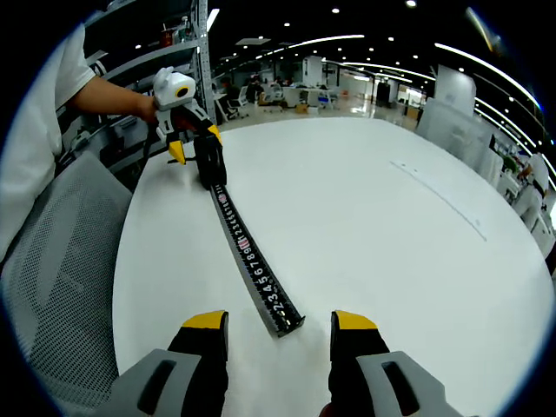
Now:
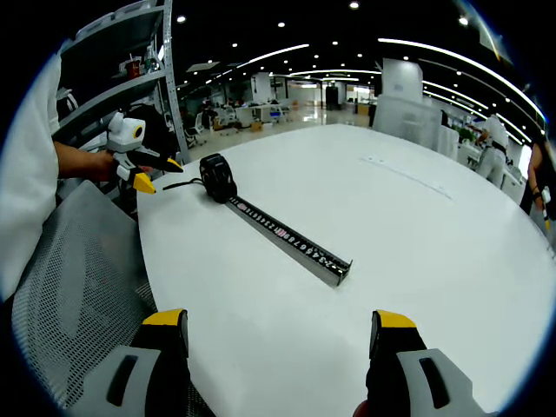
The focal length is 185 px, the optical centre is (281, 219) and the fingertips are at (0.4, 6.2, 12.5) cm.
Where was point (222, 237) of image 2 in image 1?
[189, 231]
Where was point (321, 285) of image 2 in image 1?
[261, 326]
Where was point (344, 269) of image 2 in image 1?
[293, 322]
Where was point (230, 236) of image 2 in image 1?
[196, 232]
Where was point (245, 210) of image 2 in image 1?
[223, 204]
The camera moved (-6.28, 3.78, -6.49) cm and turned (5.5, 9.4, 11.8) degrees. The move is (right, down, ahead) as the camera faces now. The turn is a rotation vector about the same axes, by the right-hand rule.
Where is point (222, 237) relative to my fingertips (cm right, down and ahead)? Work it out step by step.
Same point in image 1: (189, 231)
Lens distortion: too large to triangulate
Depth ≈ 26.3 cm
Right of the camera ≈ -8.7 cm
Down from the camera ≈ 2.7 cm
Offset = (right, down, depth) - fingertips = (-8.7, 2.7, 26.3) - (0.4, 6.2, 12.5) = (-9.1, -3.5, 13.8) cm
Between the fingers? no
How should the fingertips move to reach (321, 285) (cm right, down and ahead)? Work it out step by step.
Same point in image 1: (261, 326)
Lens distortion: too large to triangulate
Depth ≈ 18.0 cm
Right of the camera ≈ 4.1 cm
Down from the camera ≈ 6.8 cm
Offset = (right, down, depth) - fingertips = (4.1, 6.8, 18.0) - (0.4, 6.2, 12.5) = (3.7, 0.6, 5.5) cm
Between the fingers? no
